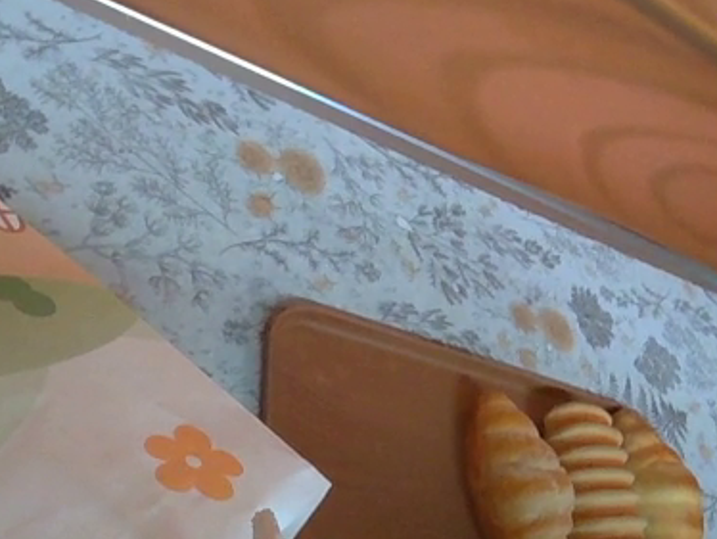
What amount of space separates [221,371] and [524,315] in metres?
0.296

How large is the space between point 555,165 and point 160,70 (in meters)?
0.397

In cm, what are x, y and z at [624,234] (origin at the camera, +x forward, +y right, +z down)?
(80.3, 27.2, -3.4)

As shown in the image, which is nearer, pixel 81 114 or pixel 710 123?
pixel 81 114

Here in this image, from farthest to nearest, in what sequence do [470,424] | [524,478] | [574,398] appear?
1. [574,398]
2. [470,424]
3. [524,478]

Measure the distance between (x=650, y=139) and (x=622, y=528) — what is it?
371mm

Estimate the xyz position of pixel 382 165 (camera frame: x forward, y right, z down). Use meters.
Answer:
(0.609, 0.018, -0.082)

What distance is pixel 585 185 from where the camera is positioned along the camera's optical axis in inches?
30.18

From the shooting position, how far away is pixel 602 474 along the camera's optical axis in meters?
0.527

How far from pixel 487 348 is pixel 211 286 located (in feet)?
0.766

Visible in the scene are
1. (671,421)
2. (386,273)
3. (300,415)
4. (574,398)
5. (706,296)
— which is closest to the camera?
(300,415)

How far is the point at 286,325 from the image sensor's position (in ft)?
1.535

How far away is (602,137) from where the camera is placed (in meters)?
0.711

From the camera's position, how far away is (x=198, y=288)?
1.460 feet

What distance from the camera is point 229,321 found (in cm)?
44.8

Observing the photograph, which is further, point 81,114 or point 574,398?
point 574,398

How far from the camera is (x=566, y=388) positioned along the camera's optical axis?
0.607 metres

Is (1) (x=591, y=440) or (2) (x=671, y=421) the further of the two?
(2) (x=671, y=421)

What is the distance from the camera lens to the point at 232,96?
0.540 metres

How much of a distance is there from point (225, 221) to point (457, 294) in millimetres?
200

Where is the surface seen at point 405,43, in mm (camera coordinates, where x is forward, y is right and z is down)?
(599, 35, -175)

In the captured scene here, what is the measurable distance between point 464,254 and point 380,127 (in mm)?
128

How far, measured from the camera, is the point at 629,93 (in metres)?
0.668
